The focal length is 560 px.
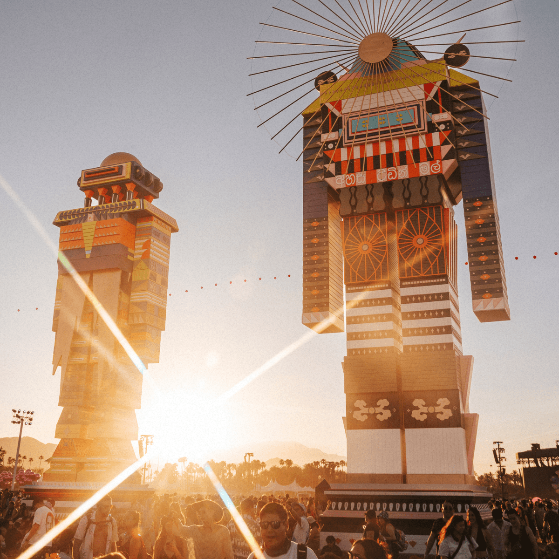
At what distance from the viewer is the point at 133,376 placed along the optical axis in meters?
35.6

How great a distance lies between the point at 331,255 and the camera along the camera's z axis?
84.7 feet

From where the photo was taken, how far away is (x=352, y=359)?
78.7 ft

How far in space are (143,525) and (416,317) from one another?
13.5 m

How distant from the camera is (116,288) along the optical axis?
118 feet

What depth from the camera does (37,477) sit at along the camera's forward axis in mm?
59125

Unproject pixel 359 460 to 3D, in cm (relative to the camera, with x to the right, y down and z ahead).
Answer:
(330, 746, 2295)

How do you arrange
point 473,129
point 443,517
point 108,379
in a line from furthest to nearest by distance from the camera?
point 108,379 → point 473,129 → point 443,517

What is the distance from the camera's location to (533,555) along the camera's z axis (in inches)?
364

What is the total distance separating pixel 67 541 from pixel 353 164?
2087 centimetres

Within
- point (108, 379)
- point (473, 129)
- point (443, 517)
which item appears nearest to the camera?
point (443, 517)

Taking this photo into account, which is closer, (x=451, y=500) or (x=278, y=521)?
(x=278, y=521)

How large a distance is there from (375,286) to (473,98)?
970 centimetres

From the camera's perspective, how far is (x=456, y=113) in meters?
25.3

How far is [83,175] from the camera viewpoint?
3862 cm

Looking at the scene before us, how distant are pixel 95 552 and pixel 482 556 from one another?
5.91 m

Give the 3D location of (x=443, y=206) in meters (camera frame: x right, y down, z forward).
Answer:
(7.34, -3.27, 25.03)

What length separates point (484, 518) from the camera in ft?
67.3

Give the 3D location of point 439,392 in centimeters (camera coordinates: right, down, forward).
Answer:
(651, 458, 2266)

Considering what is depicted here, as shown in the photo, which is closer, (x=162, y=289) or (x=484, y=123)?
(x=484, y=123)

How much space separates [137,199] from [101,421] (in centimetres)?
1435

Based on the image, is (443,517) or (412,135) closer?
(443,517)

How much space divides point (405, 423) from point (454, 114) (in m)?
13.9
